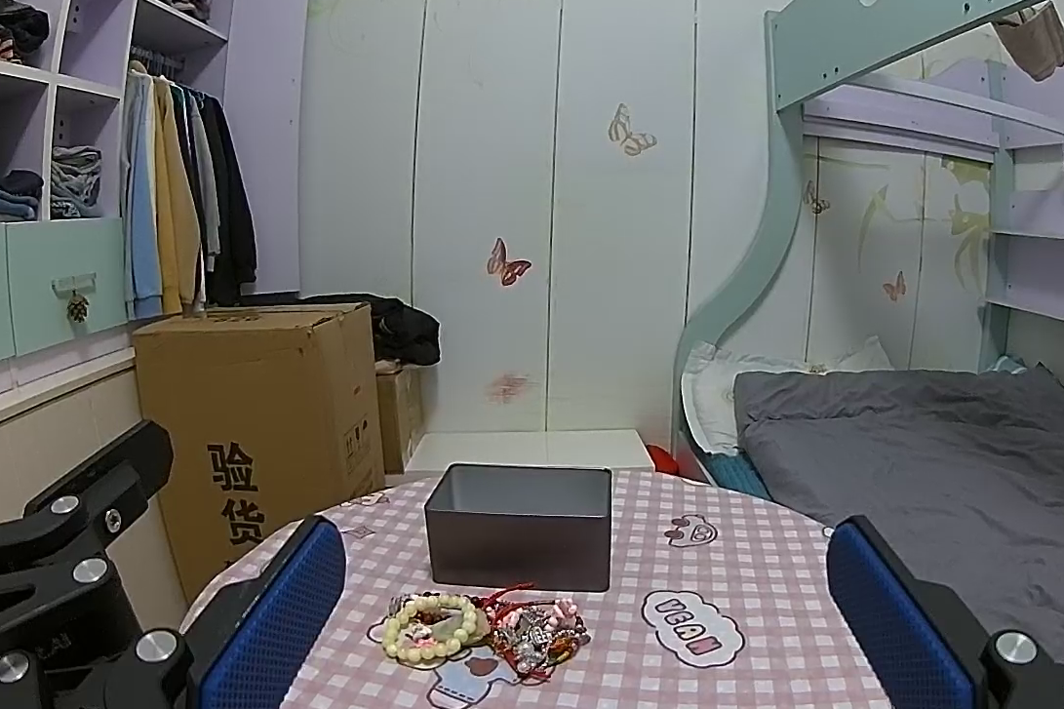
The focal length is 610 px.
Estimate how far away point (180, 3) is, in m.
1.15
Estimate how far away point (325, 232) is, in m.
1.61
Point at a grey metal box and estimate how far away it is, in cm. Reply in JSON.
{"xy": [501, 526], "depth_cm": 43.3}
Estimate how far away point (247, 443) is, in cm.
99.2
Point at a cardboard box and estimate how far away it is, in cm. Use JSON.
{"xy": [399, 385], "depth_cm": 143.3}
